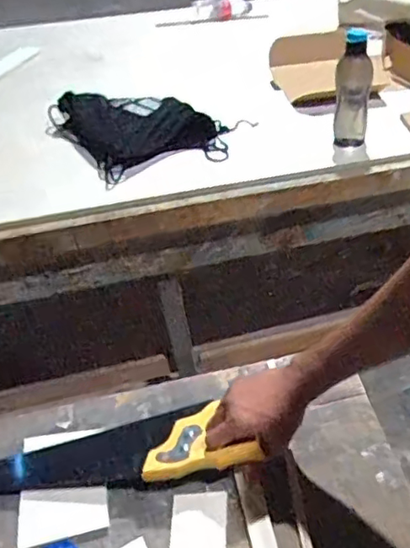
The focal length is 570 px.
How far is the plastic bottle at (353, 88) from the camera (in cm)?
125.2
